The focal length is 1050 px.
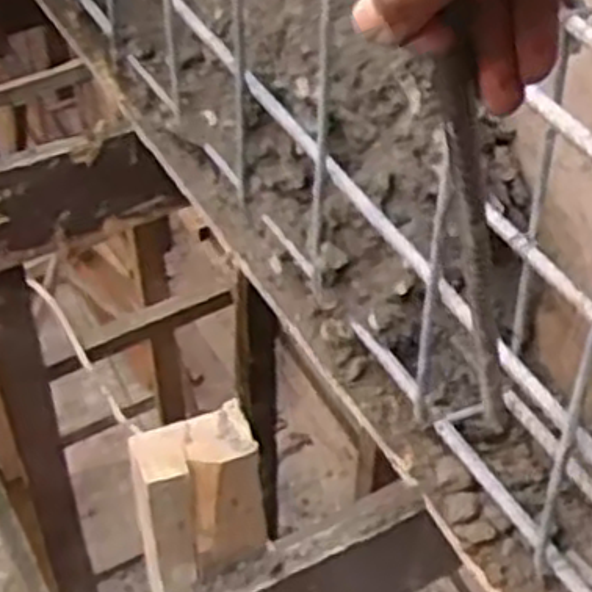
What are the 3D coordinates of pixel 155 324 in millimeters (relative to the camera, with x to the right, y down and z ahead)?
(-309, 64, 2298)

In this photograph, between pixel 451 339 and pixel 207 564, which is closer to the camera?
pixel 207 564

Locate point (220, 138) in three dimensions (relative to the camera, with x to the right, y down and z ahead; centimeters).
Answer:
(-7.2, -14.9, 99.3)

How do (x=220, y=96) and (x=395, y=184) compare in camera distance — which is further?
(x=220, y=96)

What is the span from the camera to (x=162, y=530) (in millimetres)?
693

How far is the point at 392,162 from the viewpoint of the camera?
81.1cm

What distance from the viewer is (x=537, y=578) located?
0.740m

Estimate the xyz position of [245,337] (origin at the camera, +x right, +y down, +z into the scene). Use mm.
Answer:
(-119, 97, 2439)

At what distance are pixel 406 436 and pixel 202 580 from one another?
0.197 meters

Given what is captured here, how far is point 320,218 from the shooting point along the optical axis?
83.8 centimetres

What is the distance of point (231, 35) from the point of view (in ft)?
3.070

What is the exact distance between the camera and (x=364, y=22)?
13.91 inches

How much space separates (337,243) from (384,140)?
9.1 cm

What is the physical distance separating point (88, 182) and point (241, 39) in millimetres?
308

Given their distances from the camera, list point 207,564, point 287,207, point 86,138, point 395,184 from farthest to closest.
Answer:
1. point 86,138
2. point 287,207
3. point 395,184
4. point 207,564

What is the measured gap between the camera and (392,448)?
826 mm

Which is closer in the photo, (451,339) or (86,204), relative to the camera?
(451,339)

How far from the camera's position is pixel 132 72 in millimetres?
1096

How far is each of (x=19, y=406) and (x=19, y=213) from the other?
1.350 feet

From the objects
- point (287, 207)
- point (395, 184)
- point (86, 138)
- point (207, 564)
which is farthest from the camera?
point (86, 138)

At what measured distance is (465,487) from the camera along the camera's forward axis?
0.783m

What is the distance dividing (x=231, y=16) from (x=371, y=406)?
1.223ft

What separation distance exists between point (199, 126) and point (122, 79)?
0.148 m
